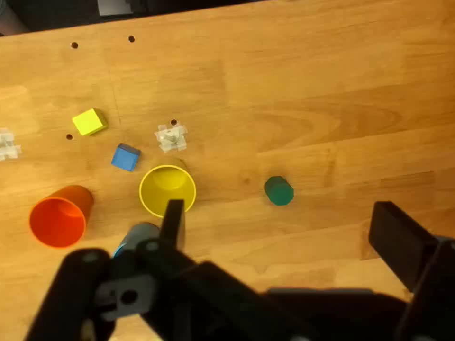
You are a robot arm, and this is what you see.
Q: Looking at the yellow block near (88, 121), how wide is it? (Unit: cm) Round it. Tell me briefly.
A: The real width of the yellow block near (88, 121) is roughly 4 centimeters.
